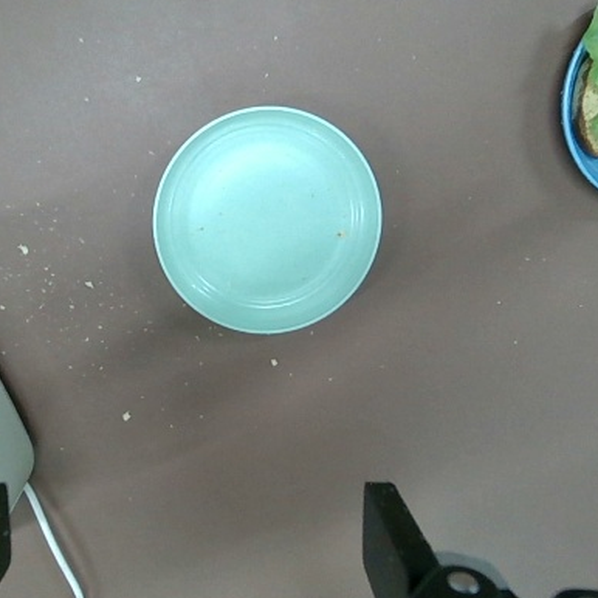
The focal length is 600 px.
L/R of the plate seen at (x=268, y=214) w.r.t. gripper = right
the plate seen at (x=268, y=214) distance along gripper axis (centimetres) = 37.8
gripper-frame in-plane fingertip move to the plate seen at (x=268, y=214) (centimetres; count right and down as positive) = [4.7, -7.7]
